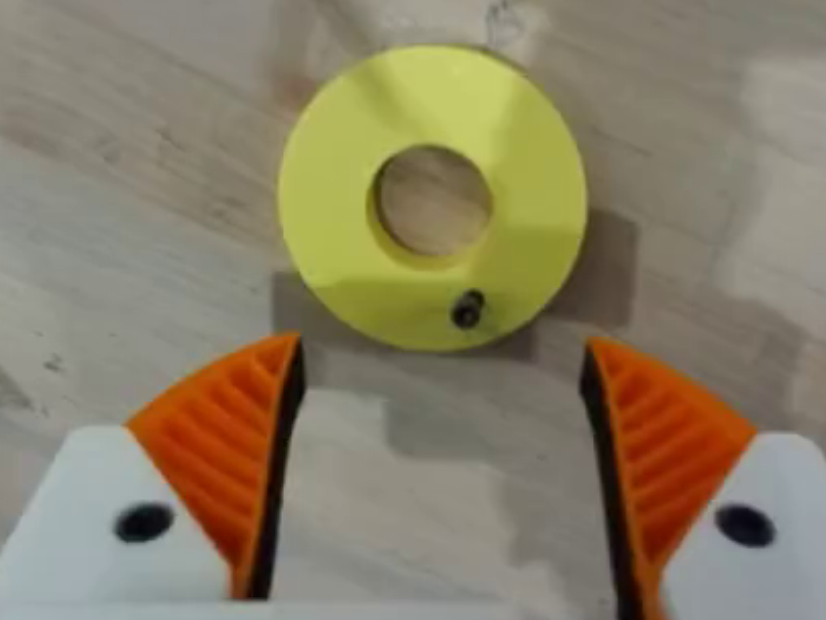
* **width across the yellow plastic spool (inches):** 3.5
